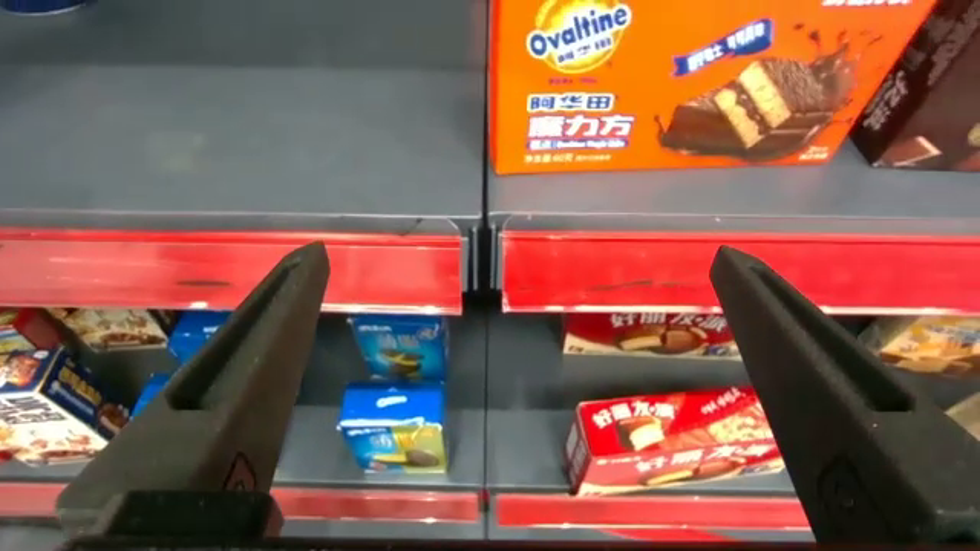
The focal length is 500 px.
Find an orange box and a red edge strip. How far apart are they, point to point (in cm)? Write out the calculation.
Orange box: at (640, 83), depth ≈ 21.8 cm
Red edge strip: at (308, 504), depth ≈ 56.7 cm
Difference across the image ≈ 43.9 cm
Depth difference = 56.7 - 21.8 = 34.9 cm
Total distance = √(difference across the image² + depth difference²) = √(43.9² + 34.9²) = 56.1 cm
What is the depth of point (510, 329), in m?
0.68
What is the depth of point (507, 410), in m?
0.61
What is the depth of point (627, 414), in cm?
49.4
